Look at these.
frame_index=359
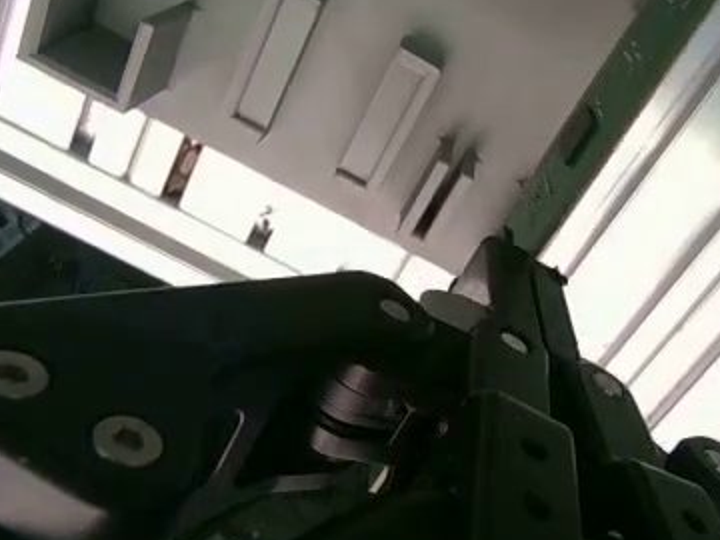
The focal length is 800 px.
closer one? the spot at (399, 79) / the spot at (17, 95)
spot at (399, 79)
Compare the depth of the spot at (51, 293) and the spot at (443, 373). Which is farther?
spot at (51, 293)
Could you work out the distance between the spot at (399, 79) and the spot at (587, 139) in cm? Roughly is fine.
13
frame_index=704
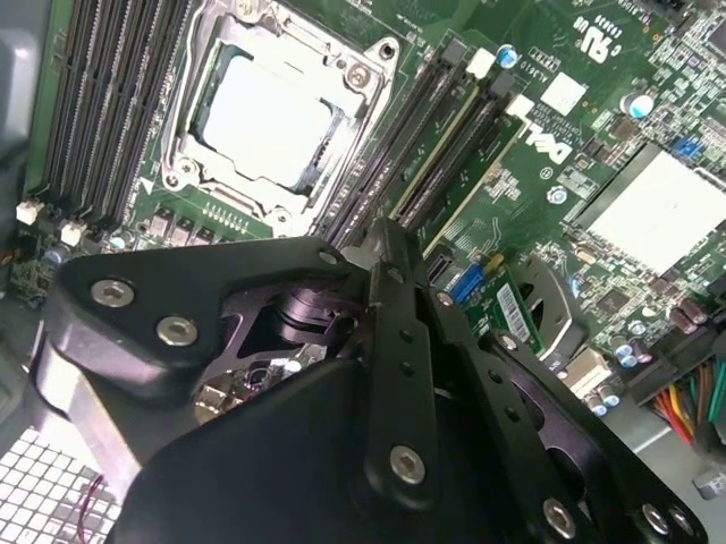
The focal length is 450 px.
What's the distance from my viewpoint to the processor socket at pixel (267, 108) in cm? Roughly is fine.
18
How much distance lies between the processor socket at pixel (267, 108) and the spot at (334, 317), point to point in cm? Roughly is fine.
10
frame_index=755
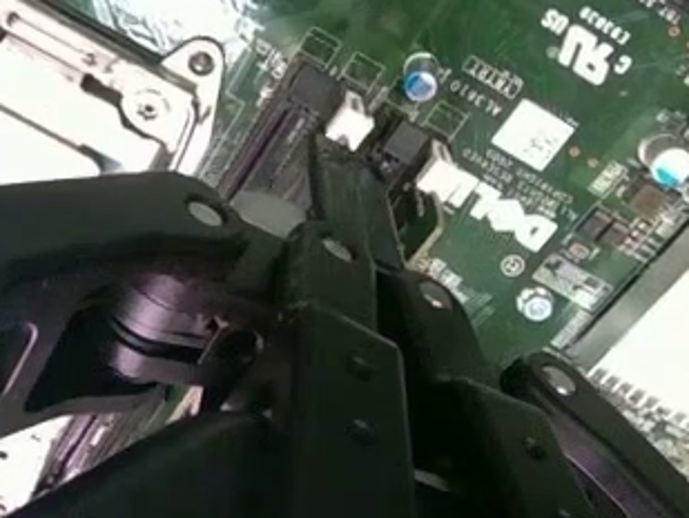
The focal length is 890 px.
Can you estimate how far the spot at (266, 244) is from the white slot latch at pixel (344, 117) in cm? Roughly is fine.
4
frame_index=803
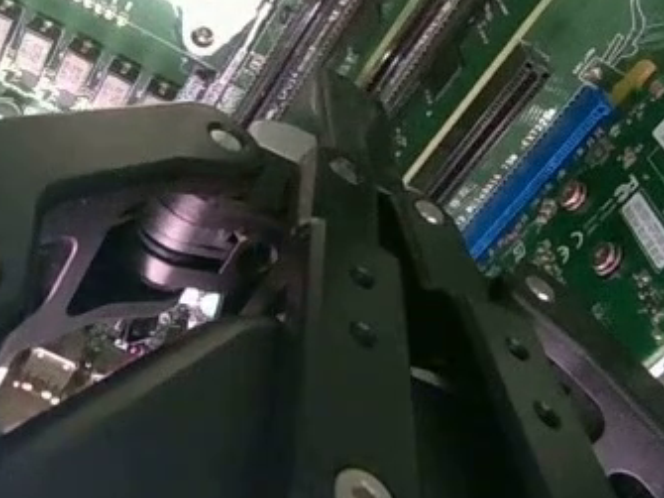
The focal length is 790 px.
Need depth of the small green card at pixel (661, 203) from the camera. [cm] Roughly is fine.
15
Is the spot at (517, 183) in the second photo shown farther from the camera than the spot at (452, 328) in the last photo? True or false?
True
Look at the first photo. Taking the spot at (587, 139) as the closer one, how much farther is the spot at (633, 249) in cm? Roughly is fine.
15
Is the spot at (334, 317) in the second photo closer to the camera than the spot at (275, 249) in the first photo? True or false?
True
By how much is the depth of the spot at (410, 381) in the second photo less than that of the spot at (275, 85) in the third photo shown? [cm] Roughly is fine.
10
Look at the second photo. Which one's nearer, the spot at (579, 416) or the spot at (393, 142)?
spot at (579, 416)
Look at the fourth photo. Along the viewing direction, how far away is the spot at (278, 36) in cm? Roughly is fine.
18
